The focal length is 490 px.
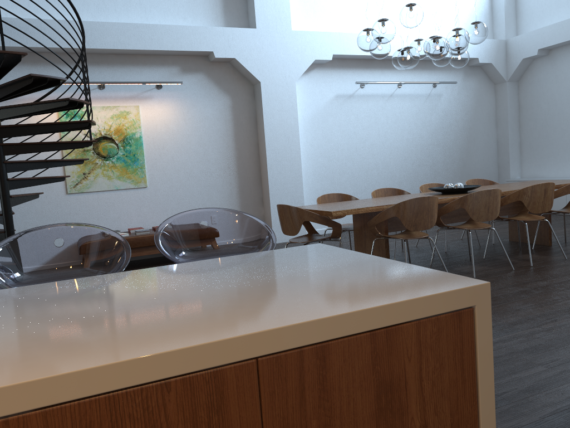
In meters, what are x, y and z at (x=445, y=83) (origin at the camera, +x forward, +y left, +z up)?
(9.48, -3.09, 2.50)

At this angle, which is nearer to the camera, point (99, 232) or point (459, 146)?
point (99, 232)

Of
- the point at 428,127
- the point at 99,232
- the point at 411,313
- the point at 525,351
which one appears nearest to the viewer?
the point at 411,313

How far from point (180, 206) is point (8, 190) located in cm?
264

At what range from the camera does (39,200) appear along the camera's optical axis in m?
6.79

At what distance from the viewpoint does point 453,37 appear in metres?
5.18

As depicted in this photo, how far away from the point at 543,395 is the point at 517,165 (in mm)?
8515

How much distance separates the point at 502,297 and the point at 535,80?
7.03 metres

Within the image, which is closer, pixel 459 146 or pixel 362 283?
pixel 362 283

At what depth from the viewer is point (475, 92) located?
385 inches

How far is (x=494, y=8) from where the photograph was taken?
32.2 feet

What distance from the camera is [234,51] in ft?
24.5

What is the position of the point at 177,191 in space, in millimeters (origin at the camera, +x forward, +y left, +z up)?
(7544, 1638, 336)

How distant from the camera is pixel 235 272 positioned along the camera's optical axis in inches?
61.8

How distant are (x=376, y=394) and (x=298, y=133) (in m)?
7.08

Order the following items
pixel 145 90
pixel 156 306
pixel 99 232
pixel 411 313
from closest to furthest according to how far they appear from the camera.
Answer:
pixel 411 313, pixel 156 306, pixel 99 232, pixel 145 90

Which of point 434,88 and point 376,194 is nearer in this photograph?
point 376,194

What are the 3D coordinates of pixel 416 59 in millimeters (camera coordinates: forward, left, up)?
(5298, -1407, 1658)

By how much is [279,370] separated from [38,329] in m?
0.55

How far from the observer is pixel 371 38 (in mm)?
5060

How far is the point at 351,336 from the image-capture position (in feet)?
3.48

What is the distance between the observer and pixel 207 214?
237cm

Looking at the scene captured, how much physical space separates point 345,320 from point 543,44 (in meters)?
9.65
